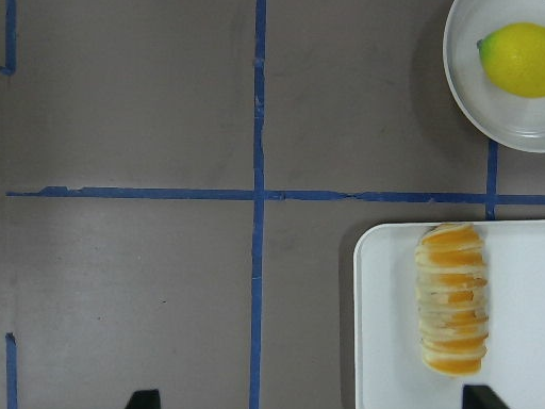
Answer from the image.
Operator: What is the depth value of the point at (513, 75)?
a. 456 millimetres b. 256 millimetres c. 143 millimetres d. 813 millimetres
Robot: a. 456 millimetres
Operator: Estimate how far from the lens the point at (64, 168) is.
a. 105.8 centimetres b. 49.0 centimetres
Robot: b. 49.0 centimetres
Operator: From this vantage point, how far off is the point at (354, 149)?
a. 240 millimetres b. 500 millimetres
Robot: b. 500 millimetres
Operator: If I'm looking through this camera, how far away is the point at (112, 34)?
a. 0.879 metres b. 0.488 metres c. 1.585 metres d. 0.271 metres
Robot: b. 0.488 metres
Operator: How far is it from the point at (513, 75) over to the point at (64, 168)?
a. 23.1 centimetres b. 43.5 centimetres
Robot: b. 43.5 centimetres
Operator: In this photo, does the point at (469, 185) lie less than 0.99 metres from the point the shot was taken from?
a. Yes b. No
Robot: a. Yes
